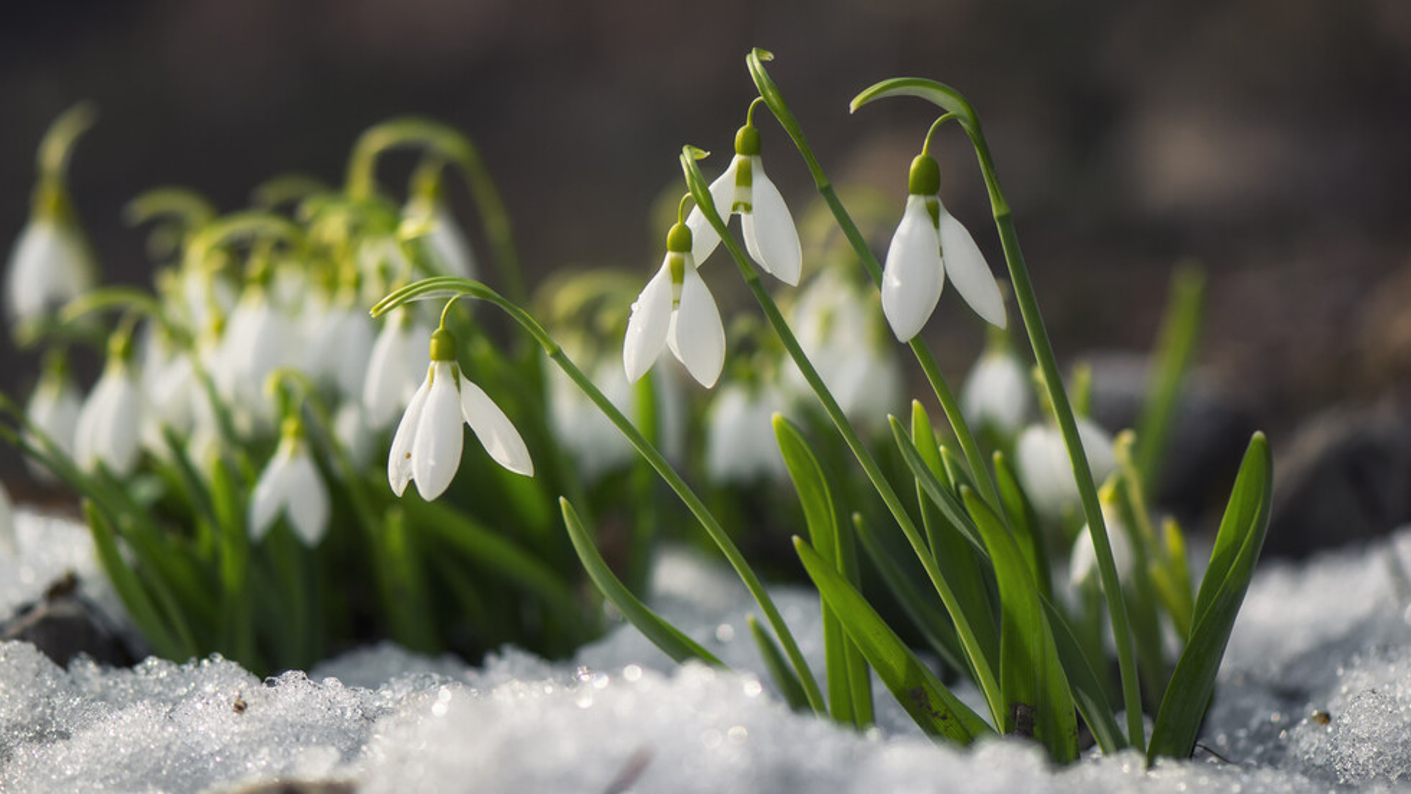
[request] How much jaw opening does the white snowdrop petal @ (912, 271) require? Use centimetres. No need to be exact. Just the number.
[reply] 1
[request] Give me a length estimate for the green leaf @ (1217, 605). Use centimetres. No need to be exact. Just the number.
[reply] 5
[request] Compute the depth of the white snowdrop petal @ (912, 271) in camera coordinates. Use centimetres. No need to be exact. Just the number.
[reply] 25
